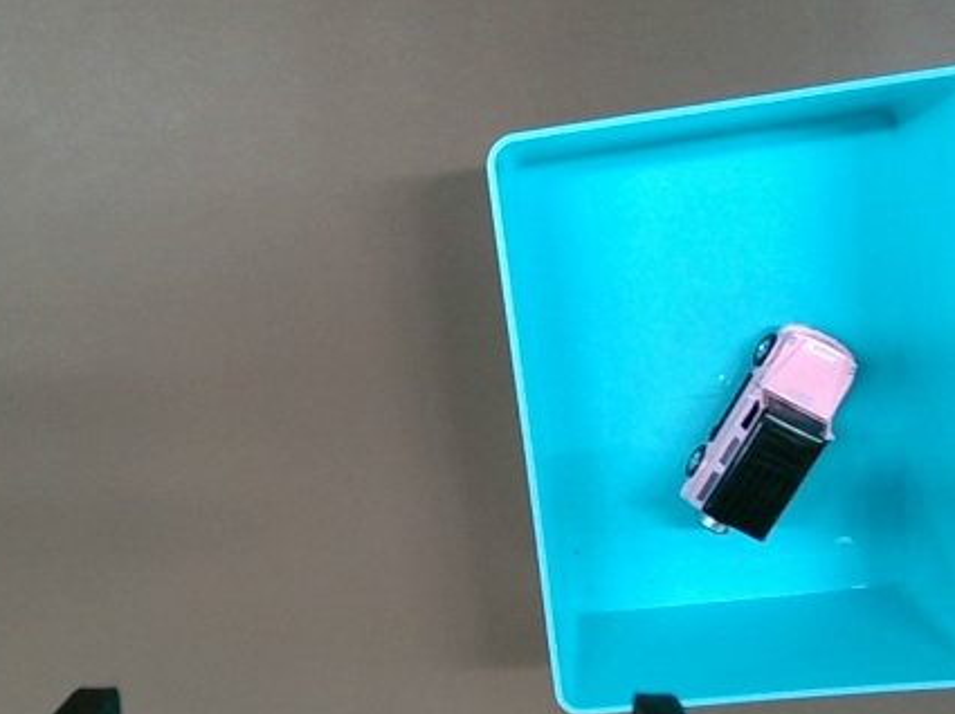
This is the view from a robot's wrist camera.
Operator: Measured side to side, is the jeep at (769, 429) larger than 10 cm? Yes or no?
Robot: No
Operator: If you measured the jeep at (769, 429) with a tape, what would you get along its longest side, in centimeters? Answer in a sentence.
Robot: The longest measurement of the jeep at (769, 429) is around 12.9 cm.
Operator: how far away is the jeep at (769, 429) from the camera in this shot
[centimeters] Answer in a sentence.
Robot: The distance from the camera to the jeep at (769, 429) is 48.9 cm.
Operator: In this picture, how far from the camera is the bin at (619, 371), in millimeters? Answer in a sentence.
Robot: The bin at (619, 371) has a depth from the camera of 546 mm.
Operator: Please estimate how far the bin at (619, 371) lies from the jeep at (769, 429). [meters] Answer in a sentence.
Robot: A string stretched from the bin at (619, 371) to the jeep at (769, 429) would measure 0.099 m.
